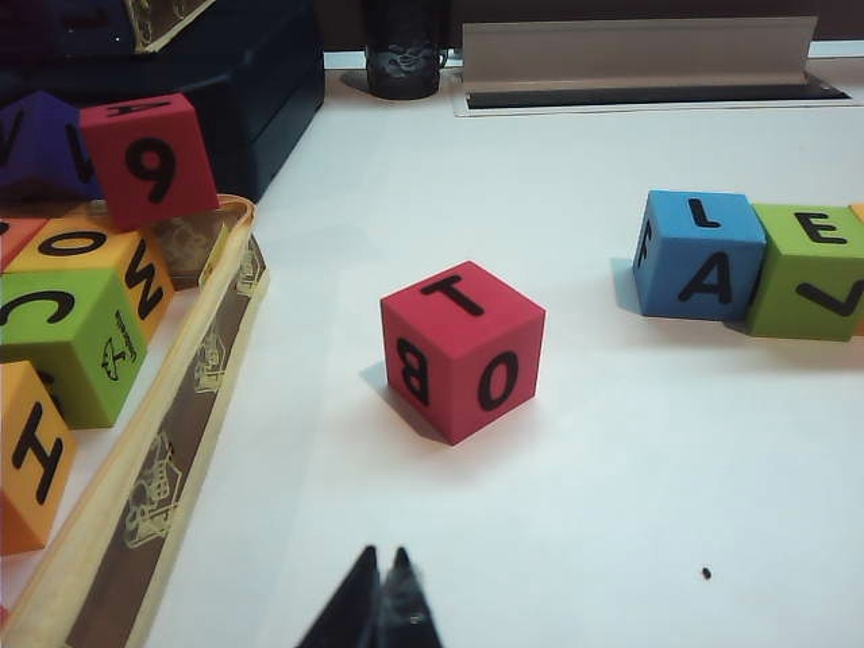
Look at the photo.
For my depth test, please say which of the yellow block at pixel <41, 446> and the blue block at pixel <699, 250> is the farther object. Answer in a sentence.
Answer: As for the yellow block at pixel <41, 446> and the blue block at pixel <699, 250>, the farther away is the blue block.
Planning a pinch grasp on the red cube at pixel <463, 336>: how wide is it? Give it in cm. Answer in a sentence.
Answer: The width across the red cube at pixel <463, 336> works out to 7.7 centimeters.
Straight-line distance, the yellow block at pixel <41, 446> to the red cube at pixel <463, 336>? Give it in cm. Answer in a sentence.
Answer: The vector from the yellow block at pixel <41, 446> to the red cube at pixel <463, 336> has a length of 16.8 centimeters.
